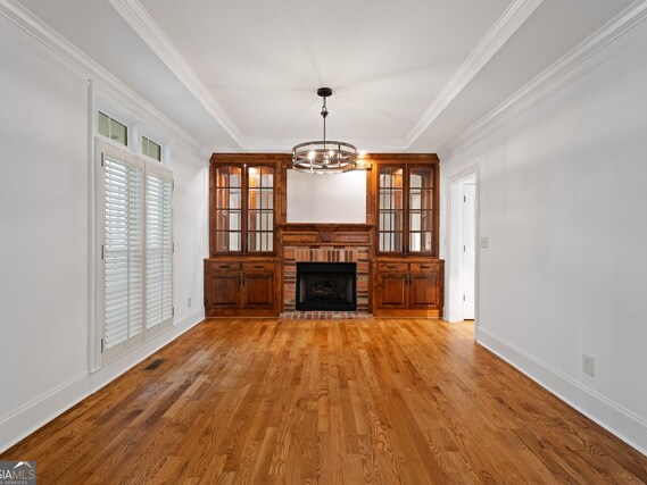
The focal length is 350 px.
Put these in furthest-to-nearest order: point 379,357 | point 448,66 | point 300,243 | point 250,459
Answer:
point 300,243 → point 379,357 → point 448,66 → point 250,459

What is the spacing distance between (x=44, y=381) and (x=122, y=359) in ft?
3.07

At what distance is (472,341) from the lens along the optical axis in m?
4.43

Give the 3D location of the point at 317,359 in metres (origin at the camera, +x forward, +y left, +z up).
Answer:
(3.73, 0.06, -1.25)

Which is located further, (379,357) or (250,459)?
(379,357)

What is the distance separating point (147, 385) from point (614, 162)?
4007mm

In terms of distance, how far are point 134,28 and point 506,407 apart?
3841 mm

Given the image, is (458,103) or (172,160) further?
(172,160)

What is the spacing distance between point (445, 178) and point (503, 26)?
3279 millimetres

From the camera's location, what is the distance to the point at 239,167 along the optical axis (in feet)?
19.5

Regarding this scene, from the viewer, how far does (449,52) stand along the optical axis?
9.70 ft

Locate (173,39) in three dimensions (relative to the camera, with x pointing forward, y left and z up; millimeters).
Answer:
(2786, 1189, 1615)

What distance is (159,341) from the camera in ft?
13.6

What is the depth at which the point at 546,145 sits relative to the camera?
10.1ft

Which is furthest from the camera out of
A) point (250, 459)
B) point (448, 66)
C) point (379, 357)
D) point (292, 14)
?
point (379, 357)

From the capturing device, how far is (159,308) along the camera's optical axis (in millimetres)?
4129

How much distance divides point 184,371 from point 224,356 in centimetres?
53

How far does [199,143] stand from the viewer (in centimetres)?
532

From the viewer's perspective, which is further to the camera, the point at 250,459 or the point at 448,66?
the point at 448,66

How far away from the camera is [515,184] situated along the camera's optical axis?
3574mm

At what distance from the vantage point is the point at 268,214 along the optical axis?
5.97 meters

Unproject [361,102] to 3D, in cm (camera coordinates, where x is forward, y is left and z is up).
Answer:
(407, -44, 163)

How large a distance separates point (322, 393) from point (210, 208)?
3.95 meters
